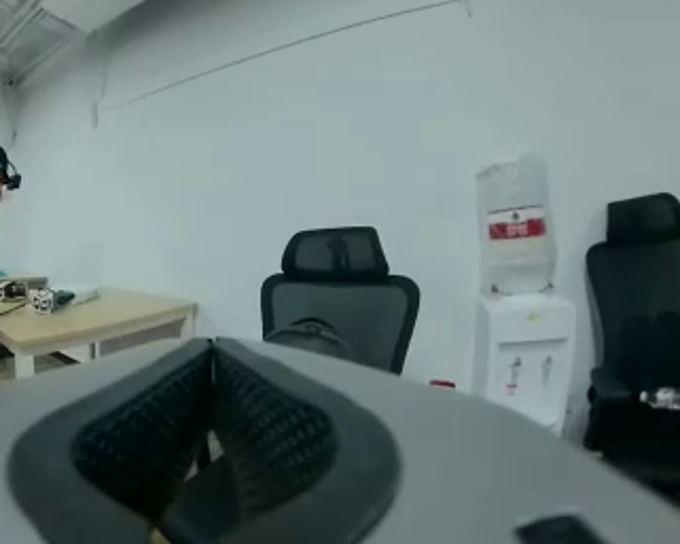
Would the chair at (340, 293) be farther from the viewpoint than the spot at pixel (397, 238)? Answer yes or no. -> no
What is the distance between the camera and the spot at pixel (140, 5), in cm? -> 152.8
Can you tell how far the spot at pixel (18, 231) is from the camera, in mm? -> 2071
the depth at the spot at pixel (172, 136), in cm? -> 156.7
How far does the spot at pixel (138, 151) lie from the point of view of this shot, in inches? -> 64.4
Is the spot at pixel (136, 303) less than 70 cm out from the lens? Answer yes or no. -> no
